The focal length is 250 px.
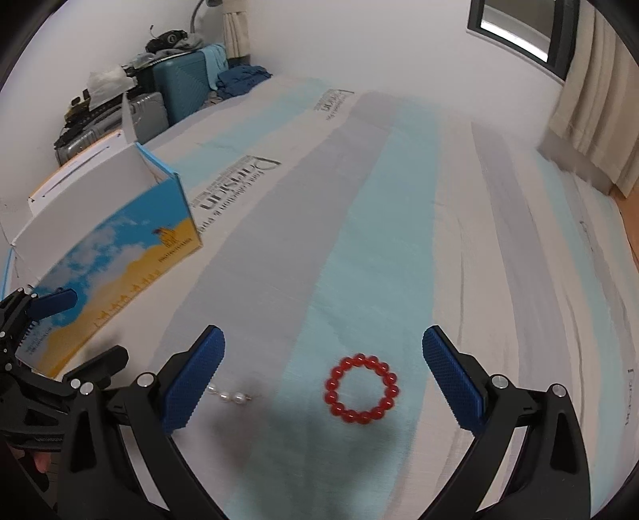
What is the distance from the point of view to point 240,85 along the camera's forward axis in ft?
2.675

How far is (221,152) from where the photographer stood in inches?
20.46

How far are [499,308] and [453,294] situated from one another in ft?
0.271

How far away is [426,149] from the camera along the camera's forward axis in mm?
592

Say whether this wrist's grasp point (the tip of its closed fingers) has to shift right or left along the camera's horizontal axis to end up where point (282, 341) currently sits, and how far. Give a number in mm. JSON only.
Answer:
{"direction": "left", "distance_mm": 47}

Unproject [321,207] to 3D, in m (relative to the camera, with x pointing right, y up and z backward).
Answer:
(-0.007, 0.089, -0.400)

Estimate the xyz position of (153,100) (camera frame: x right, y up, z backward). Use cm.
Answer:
(-62.8, 58.4, -58.7)

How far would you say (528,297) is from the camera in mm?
307

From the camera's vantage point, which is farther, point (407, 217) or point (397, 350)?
point (407, 217)

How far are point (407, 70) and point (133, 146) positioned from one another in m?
0.995

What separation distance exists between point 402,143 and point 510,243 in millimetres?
386

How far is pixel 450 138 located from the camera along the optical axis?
660 mm

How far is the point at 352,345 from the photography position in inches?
9.92

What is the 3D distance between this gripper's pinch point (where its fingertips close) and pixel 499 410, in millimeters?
95

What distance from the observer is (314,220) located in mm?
377

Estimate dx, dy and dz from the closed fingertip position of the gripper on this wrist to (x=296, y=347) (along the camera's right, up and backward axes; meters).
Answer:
(-0.032, -0.054, -0.118)

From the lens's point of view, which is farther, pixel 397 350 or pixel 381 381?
pixel 397 350

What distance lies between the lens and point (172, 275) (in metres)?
0.283

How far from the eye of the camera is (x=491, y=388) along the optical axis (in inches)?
2.40

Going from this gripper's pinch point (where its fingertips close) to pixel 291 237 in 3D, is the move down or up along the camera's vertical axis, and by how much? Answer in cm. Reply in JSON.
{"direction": "up", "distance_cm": 7.0}

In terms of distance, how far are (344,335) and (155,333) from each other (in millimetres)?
223

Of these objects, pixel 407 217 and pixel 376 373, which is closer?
pixel 376 373

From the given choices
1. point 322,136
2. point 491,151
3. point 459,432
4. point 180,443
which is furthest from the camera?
point 491,151

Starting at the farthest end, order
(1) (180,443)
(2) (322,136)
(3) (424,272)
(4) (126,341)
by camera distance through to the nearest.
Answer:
1. (2) (322,136)
2. (3) (424,272)
3. (4) (126,341)
4. (1) (180,443)

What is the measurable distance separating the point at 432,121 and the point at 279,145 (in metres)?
0.562

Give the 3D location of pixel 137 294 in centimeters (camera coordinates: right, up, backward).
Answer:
(-25.1, -4.4, -25.5)

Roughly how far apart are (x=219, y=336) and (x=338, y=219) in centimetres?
30.1
